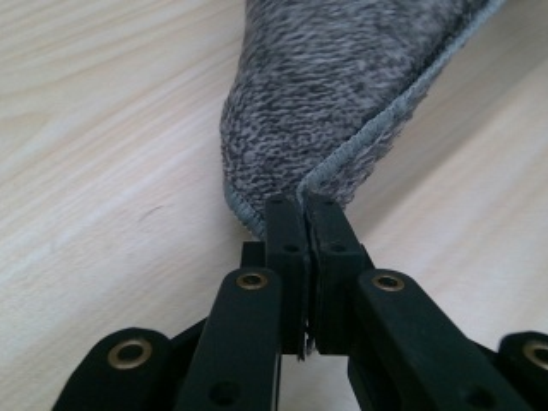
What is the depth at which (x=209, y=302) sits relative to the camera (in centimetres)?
11.6

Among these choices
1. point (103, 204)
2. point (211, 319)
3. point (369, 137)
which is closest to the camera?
point (211, 319)

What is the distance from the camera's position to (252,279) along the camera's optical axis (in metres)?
0.072

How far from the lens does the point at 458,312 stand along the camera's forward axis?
12.0cm

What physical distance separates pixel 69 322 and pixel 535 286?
0.495 ft

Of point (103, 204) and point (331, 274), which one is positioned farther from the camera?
point (103, 204)

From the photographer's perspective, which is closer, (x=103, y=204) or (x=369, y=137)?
(x=369, y=137)

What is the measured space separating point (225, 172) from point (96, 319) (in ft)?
0.194

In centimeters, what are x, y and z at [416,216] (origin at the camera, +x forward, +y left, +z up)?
(13.4, -5.1, -0.4)

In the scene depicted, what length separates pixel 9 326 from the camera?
0.108m

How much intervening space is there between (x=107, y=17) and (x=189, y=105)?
0.210ft

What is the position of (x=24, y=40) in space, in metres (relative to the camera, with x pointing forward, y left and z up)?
(0.157, 0.107, 0.071)

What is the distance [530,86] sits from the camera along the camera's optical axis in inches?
6.62

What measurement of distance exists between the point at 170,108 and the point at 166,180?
0.033m

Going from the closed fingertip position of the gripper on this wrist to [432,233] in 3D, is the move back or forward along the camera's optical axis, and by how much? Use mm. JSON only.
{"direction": "forward", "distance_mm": 18}

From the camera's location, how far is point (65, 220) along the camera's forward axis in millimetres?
123

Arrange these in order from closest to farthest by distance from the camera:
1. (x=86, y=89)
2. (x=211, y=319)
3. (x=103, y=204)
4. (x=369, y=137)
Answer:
1. (x=211, y=319)
2. (x=369, y=137)
3. (x=103, y=204)
4. (x=86, y=89)

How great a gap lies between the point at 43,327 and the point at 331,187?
3.70 inches

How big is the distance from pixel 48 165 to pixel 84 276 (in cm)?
4.5

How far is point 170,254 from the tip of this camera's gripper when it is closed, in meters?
0.043

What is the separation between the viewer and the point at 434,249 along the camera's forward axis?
129mm

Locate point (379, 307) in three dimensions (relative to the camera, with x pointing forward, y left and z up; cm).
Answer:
(6.4, -1.8, -1.7)

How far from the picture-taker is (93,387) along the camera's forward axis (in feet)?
0.168

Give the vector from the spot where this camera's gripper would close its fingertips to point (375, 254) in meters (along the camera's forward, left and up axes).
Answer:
(0.013, -0.027, -0.009)

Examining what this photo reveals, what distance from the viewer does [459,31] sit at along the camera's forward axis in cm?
12.8

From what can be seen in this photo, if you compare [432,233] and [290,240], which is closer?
[290,240]

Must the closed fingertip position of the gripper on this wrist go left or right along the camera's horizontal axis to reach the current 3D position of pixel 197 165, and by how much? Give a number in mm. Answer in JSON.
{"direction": "left", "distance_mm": 36}
